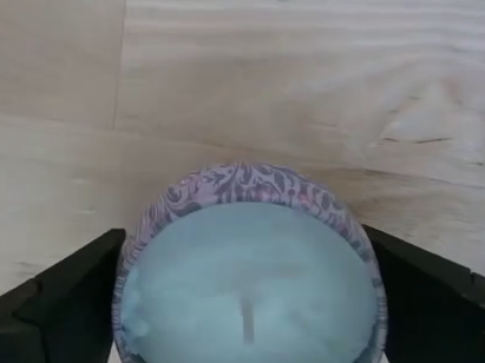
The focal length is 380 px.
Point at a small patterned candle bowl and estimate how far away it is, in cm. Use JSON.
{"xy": [249, 303], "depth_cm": 7.1}
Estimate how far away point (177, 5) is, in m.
0.098
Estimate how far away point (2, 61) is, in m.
0.105
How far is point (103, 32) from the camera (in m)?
0.101
